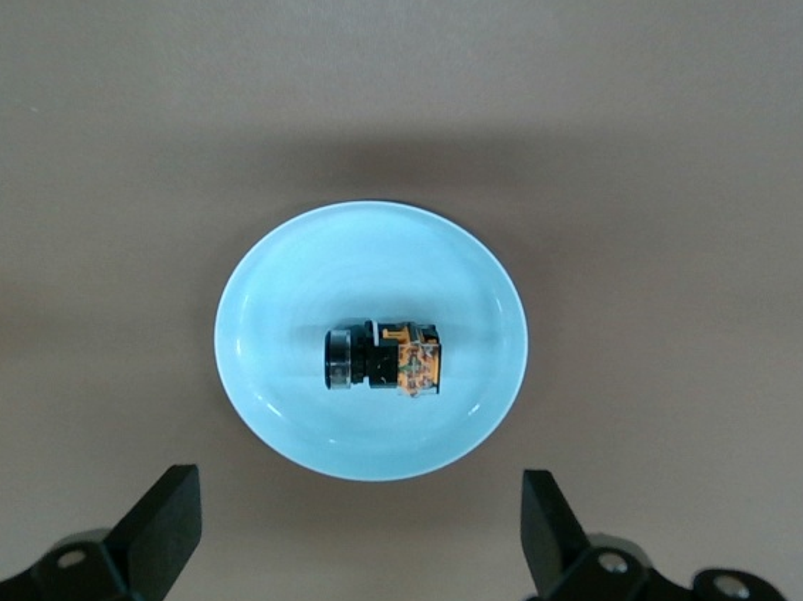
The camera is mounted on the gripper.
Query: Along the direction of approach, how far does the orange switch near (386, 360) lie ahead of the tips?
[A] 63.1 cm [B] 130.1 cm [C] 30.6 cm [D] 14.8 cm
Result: [D]
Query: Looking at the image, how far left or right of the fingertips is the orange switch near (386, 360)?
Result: 0.3 cm to the right.
